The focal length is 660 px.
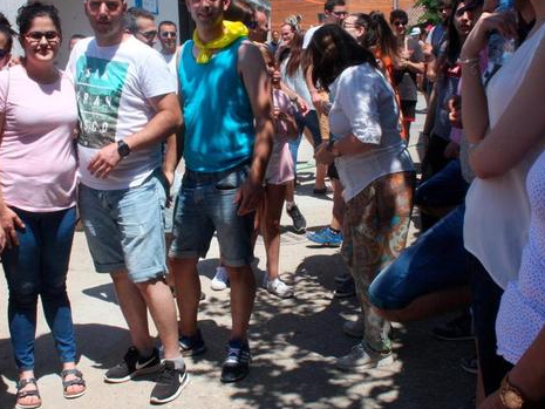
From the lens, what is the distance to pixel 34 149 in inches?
130

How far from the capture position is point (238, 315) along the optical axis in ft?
12.2

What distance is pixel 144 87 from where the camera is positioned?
3.36 meters

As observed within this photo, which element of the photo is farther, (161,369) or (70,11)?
(70,11)

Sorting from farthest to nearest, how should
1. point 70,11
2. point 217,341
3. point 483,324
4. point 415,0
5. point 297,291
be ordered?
point 415,0, point 70,11, point 297,291, point 217,341, point 483,324

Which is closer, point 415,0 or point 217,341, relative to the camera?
point 217,341

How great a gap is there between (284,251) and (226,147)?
273cm

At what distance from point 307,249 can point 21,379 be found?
318 centimetres

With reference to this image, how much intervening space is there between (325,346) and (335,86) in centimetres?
159

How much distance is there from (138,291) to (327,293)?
1859 mm

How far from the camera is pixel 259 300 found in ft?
16.3

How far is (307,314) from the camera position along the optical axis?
184 inches

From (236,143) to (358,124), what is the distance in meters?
0.65

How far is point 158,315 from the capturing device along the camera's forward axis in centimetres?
349

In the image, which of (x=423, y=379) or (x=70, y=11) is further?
(x=70, y=11)

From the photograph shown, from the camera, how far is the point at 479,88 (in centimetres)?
231

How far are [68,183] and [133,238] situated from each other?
452 millimetres

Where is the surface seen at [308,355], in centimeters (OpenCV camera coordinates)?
(21, 90, 401)

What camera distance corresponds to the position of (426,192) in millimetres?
3669

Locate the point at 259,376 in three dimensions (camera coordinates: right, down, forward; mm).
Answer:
(-75, 964, 3752)

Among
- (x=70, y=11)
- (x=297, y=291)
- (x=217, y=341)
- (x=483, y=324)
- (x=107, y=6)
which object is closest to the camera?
(x=483, y=324)

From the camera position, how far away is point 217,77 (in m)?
3.52

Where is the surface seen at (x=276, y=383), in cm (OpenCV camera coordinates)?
(2, 98, 366)
